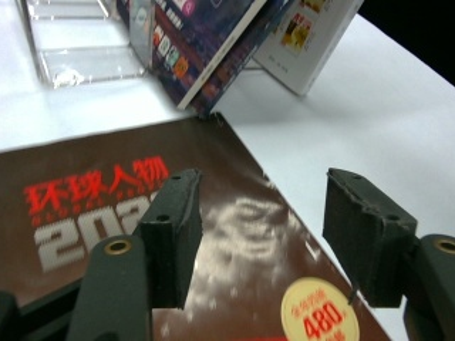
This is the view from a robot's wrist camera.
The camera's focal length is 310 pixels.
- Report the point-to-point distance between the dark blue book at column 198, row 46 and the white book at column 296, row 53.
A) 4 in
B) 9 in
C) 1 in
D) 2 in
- A
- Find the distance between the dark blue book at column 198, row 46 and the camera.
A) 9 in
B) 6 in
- A
